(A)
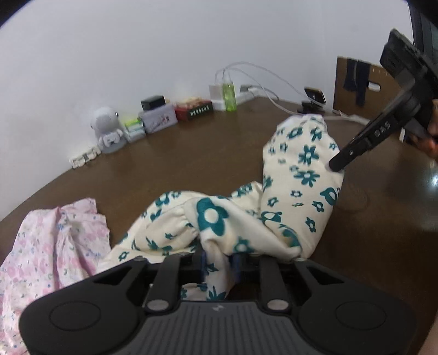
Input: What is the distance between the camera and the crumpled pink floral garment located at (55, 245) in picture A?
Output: 180 millimetres
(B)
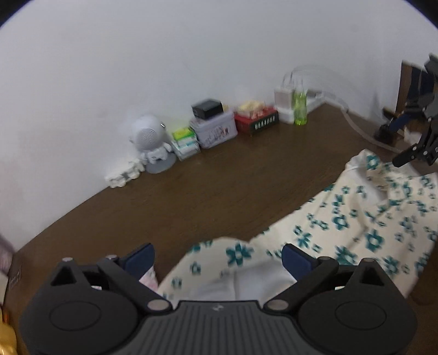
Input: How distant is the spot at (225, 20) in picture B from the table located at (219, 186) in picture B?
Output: 428 millimetres
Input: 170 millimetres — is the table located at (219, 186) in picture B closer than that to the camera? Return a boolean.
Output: false
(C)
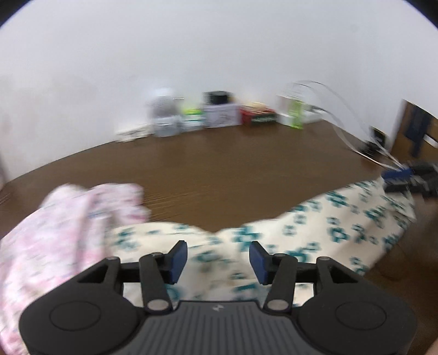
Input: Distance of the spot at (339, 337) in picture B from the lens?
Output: 39 millimetres
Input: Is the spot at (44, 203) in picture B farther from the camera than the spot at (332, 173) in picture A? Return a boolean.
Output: true
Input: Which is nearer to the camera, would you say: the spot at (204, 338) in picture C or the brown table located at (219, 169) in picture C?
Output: the spot at (204, 338) in picture C
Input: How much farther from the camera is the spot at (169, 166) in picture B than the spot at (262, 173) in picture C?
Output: 140 millimetres
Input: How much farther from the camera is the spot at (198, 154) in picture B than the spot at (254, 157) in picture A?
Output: 89 millimetres
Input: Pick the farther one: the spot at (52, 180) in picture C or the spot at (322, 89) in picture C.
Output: the spot at (322, 89) in picture C
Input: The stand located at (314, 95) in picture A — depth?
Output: 538 millimetres
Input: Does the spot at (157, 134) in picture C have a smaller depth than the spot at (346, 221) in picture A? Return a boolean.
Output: false
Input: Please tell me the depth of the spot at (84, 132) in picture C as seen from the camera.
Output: 481 millimetres
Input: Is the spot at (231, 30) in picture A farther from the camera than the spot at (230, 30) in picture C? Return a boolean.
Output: true
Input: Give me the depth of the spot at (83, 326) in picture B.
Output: 41 millimetres
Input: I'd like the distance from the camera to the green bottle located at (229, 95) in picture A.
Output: 586 millimetres
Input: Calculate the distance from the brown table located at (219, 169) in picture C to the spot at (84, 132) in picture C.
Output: 446 millimetres
